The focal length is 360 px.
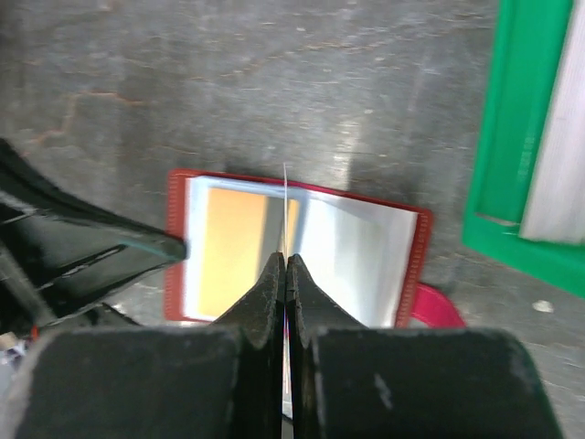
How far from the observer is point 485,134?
0.150 meters

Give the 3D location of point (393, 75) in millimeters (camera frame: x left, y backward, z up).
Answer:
(-55, -191, 78)

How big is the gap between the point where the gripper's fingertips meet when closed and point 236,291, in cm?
10.0

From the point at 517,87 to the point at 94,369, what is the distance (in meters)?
0.163

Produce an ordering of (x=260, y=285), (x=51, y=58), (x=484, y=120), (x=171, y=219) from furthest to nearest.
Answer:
1. (x=51, y=58)
2. (x=171, y=219)
3. (x=484, y=120)
4. (x=260, y=285)

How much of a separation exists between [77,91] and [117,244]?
0.543 feet

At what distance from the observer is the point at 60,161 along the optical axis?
1.043 feet

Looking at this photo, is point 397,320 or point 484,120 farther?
point 397,320

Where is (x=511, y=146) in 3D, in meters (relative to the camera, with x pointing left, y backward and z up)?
(-0.088, -0.141, 0.029)

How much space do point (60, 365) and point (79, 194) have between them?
33.1 centimetres

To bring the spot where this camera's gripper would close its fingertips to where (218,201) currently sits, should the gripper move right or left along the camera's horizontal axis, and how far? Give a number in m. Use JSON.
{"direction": "left", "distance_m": 0.043}

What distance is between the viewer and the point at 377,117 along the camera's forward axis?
198 mm

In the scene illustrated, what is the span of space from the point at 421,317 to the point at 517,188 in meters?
0.097

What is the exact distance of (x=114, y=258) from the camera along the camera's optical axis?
21.1 cm

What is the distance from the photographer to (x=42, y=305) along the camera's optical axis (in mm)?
194

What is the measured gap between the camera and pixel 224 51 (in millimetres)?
231

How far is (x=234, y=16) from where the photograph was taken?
22.3 cm

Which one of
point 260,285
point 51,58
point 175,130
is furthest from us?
point 51,58

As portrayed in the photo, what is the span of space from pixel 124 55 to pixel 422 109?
8.62 inches

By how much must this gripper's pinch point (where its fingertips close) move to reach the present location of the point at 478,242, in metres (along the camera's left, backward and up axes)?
(-0.083, -0.003, 0.008)

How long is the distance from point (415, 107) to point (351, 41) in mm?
51

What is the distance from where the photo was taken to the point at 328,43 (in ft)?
0.664

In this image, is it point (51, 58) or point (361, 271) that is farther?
point (51, 58)

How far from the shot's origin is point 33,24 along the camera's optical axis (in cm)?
30.1

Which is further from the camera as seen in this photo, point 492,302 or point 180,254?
point 180,254

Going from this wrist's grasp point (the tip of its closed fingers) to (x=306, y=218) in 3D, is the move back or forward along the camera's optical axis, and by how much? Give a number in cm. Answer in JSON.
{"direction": "forward", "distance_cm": 6.8}

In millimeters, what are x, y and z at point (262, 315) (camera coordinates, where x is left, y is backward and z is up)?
(7, -86, -23)
